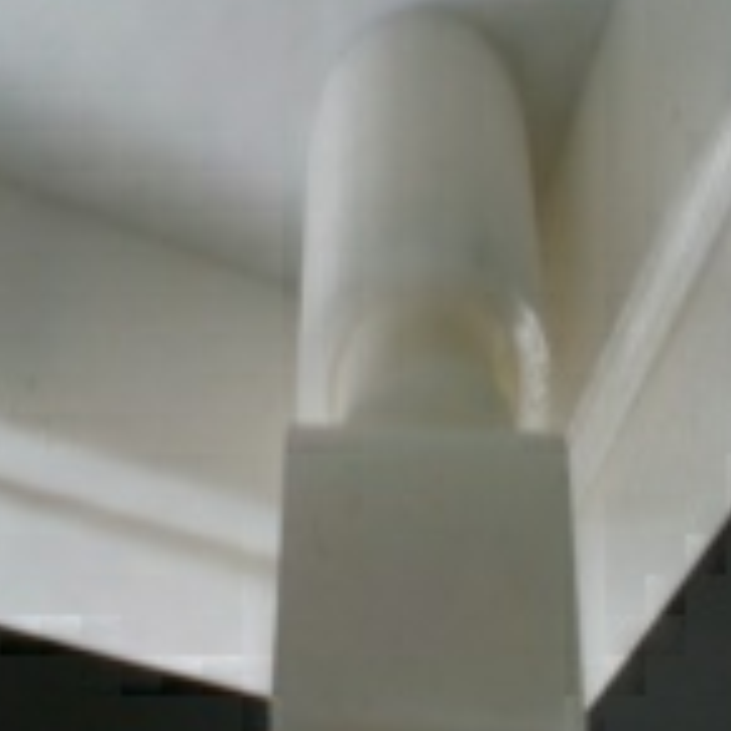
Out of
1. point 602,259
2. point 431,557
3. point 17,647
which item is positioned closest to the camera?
point 431,557

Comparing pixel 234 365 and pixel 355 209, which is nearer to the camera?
pixel 355 209

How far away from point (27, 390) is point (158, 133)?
1.08 inches

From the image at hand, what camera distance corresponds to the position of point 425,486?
0.084 meters

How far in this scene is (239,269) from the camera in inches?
5.02

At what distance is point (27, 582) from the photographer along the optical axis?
122 mm

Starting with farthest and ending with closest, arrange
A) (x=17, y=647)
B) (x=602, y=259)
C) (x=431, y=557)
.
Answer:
(x=17, y=647) → (x=602, y=259) → (x=431, y=557)

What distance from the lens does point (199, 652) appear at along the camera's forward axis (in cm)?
13.0

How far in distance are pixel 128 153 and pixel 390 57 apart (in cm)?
4.1

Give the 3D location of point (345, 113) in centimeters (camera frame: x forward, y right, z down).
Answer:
(10.8, -0.3, -1.9)

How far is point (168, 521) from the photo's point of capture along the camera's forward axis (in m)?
0.115

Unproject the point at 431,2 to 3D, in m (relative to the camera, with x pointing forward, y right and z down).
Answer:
(0.108, 0.009, -0.027)

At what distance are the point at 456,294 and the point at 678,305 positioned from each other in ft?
0.088

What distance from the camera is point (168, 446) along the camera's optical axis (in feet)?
0.368

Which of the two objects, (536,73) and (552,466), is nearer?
(552,466)

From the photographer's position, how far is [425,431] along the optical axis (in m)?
0.086

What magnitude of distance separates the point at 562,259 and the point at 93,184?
7.0cm

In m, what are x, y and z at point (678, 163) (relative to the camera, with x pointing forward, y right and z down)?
(0.091, 0.035, -0.013)

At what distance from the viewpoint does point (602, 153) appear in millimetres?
107

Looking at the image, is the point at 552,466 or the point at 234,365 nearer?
the point at 552,466

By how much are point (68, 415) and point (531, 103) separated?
6.9 cm

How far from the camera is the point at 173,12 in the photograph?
10.8 cm

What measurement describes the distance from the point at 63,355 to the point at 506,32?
0.218ft
